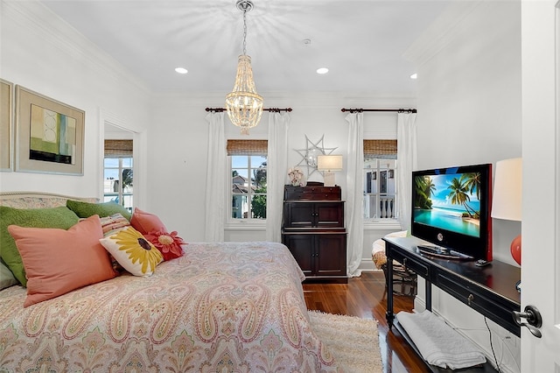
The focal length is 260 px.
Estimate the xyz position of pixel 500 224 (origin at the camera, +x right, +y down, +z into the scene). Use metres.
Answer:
(1.50, 0.26, 1.80)

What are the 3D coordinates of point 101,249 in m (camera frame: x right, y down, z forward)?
(-1.13, 0.39, 1.66)

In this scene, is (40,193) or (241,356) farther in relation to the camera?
(40,193)

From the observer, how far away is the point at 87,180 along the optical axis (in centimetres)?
282

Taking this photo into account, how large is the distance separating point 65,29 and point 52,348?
2654mm

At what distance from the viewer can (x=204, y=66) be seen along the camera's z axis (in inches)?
129

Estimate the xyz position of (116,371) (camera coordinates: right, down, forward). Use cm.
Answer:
(-74, 84, 120)

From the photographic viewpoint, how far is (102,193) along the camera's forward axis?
10.0 ft

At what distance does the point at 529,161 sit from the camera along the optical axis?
2.68 feet

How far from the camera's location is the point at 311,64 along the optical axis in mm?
3188

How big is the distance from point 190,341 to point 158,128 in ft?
12.3

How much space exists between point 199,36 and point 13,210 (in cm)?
208

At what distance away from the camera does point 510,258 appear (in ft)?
5.67

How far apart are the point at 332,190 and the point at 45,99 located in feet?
10.8

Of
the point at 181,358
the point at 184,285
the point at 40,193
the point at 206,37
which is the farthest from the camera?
the point at 206,37

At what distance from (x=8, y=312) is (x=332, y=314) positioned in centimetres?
247

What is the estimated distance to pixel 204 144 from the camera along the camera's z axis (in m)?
4.25

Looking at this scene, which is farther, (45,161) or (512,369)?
(45,161)

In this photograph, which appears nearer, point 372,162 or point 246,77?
point 246,77

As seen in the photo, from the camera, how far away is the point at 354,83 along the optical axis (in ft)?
12.3

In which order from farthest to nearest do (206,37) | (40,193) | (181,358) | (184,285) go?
(206,37), (40,193), (184,285), (181,358)

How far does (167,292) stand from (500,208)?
1855 millimetres

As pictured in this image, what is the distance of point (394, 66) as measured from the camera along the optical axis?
322cm
